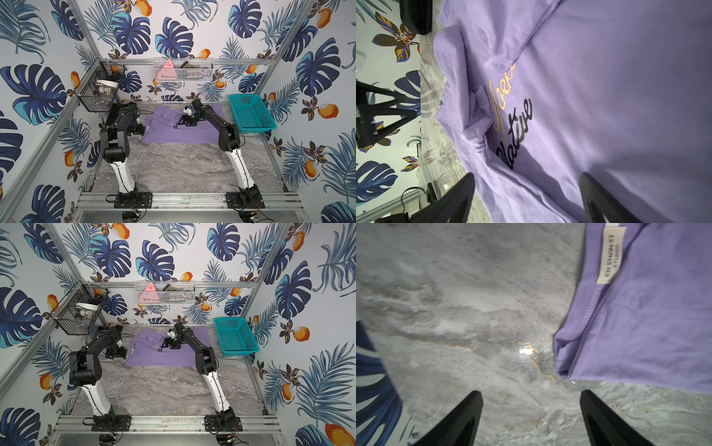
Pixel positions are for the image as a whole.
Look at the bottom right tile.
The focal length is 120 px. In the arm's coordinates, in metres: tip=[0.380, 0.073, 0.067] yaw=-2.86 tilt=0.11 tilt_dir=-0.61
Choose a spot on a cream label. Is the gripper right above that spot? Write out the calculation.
Cream label: at (610, 253)
Where the gripper would land: (534, 353)
Error right in the picture ≈ 0.063 m
Error up in the picture ≈ 0.096 m
Picture right, in the arm's axes = (cos(yaw), sin(yaw)) = (cos(-2.86), sin(-2.86)) = (-0.961, -0.278)
Picture up, in the arm's axes = (-sin(yaw), cos(yaw)) = (0.278, -0.961)
Move = error right · picture right + error up · picture up = 0.063 · (-0.961, -0.278) + 0.096 · (0.278, -0.961) = (-0.034, -0.110) m
New position = tip + move = (0.380, 0.073) + (-0.034, -0.110) = (0.346, -0.037) m
Length of the move = √((-0.034)² + (-0.110)²) = 0.115 m
Lined up (within 0.02 m)? 0.115 ≥ 0.02, so no
